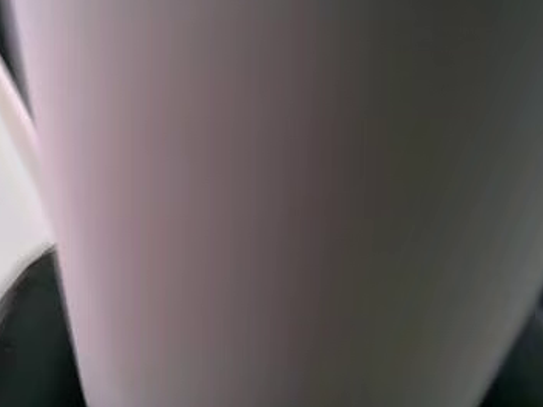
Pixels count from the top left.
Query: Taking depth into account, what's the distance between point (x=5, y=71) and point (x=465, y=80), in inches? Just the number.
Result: 9.1
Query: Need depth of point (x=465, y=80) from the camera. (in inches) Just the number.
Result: 1.7
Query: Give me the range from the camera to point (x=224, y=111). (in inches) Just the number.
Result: 1.8
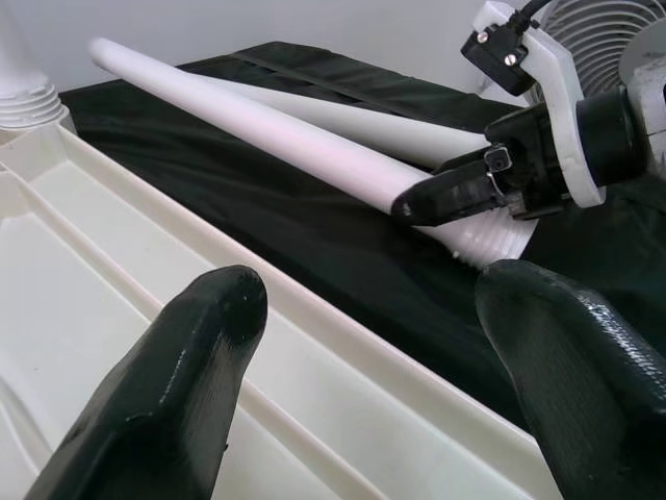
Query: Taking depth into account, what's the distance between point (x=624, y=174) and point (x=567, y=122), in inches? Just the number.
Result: 1.5
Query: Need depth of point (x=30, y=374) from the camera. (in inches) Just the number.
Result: 6.9
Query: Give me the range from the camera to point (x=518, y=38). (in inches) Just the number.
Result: 8.1
